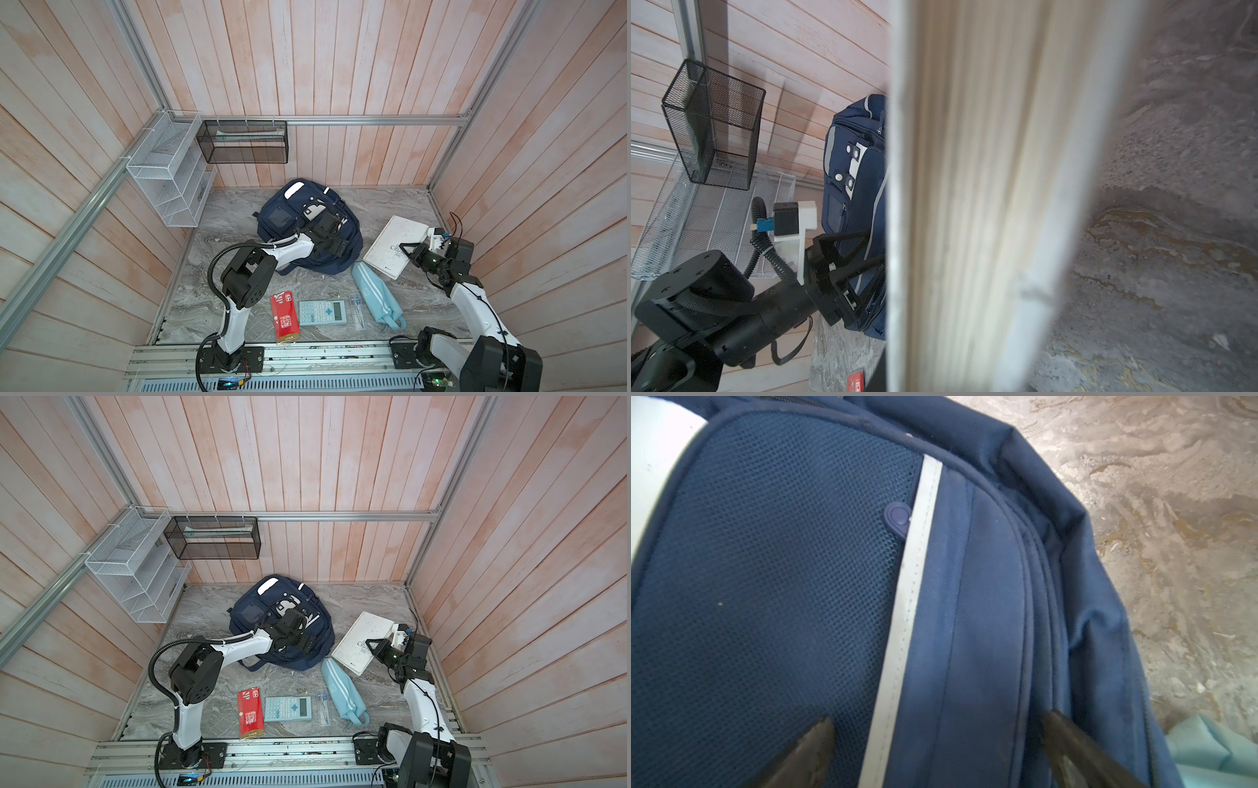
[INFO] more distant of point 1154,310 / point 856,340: point 856,340
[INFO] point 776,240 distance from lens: 251 mm
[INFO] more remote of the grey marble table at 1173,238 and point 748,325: point 748,325
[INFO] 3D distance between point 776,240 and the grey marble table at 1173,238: 349 mm
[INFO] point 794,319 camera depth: 265 mm
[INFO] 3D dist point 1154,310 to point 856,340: 498 mm
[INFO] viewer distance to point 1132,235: 154 mm
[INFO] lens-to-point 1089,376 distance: 159 mm
